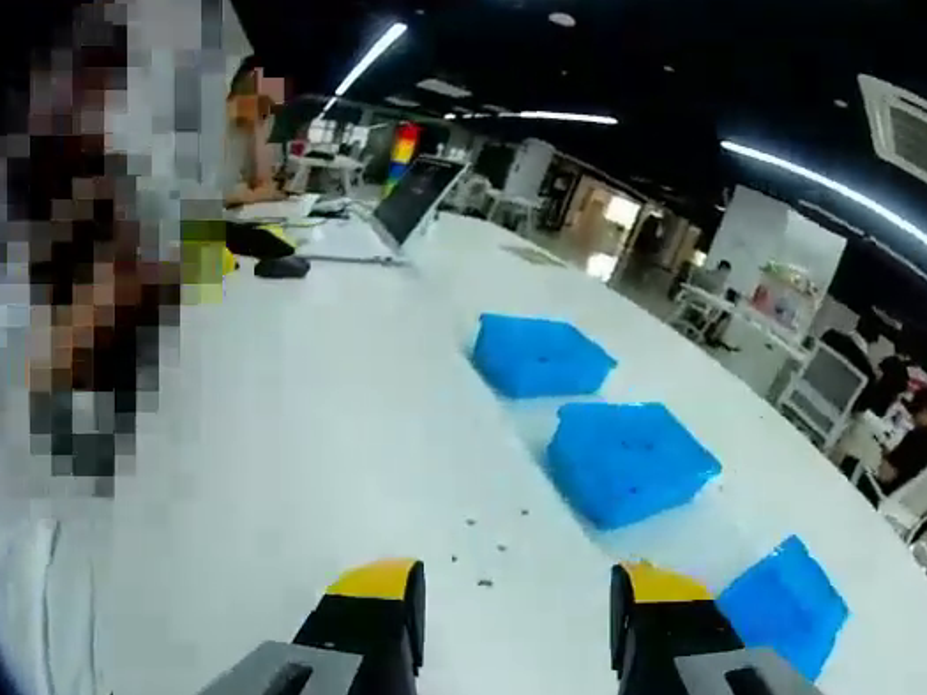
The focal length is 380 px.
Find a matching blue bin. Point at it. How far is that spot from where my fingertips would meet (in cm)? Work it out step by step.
Where the fingertips would meet: pixel (545, 543), depth: about 12.8 cm
Matching blue bin: pixel (511, 351), depth: about 44.5 cm
Ahead = object depth - fingertip depth = 44.5 - 12.8 = 31.7 cm
Right of the fingertips: about -1.6 cm
Down from the fingertips: about -10.2 cm
Distance = sqrt(ahead^2 + right^2 + down^2) = sqrt(31.7^2 + (-1.6)^2 + (-10.2)^2) = 33.3 cm
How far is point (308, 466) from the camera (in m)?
0.268
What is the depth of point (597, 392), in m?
0.551
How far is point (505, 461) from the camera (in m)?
0.360
